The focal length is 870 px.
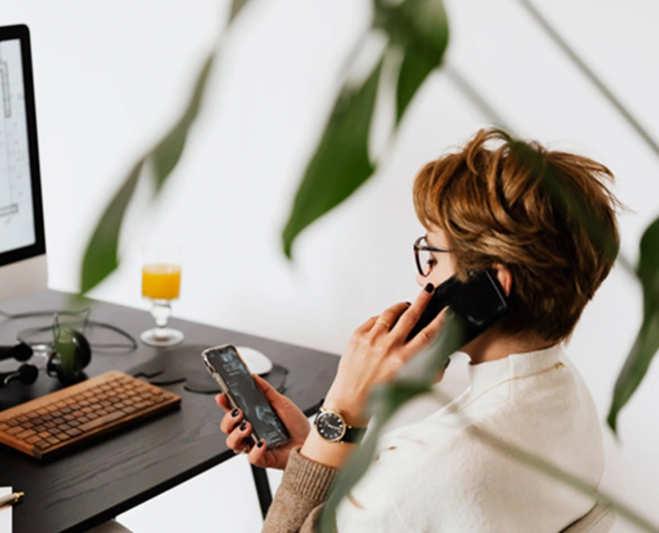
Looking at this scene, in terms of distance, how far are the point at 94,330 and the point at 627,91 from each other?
116 centimetres

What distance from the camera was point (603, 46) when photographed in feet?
5.68

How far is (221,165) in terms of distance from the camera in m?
2.26

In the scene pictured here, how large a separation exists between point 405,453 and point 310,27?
134cm

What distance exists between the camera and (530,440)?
932 mm

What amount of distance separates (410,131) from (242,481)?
1.05 meters

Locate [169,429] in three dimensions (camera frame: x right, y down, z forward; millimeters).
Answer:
(-244, 249, 1324)

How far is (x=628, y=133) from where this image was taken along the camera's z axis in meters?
1.70

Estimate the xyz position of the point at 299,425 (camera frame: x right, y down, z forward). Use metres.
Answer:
(-0.04, 0.24, 1.29)

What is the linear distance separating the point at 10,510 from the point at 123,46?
5.19 feet

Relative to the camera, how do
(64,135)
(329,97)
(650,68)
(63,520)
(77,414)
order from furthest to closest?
(64,135), (650,68), (77,414), (63,520), (329,97)

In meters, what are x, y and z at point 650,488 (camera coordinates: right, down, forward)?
(0.70, 0.48, 1.88)

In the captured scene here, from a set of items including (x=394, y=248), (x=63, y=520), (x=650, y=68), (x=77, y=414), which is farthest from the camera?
(x=394, y=248)

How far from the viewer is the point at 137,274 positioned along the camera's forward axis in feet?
8.00

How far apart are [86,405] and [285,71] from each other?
3.41 feet

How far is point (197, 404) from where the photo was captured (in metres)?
1.42

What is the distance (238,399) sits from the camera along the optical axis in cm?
128

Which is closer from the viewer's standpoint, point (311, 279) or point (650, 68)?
point (650, 68)

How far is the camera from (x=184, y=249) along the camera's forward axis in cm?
239

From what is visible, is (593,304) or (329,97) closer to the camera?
(329,97)

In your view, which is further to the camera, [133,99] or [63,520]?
[133,99]

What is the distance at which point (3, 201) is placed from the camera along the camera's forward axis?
4.88ft

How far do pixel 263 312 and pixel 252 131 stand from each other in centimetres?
48
